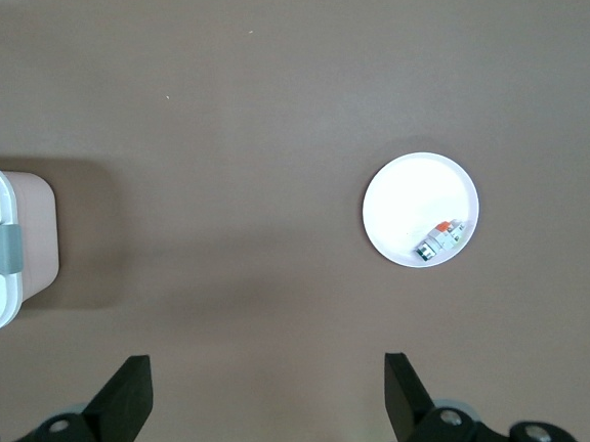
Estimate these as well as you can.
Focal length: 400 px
### In the actual world, the white plate at (x=395, y=201) is how far from the surface at (x=98, y=5), in centimetres? No need to be exact. Just the number.
56

### Tell me how far into the scene the white plate at (x=395, y=201) sits, measured from the camera. Give it in centimetres. No need to be exact. Just the number.
64

### How far does the surface at (x=405, y=432) lie from the point of view of this shot, in centimetres? No need to be exact. Just the number.
12

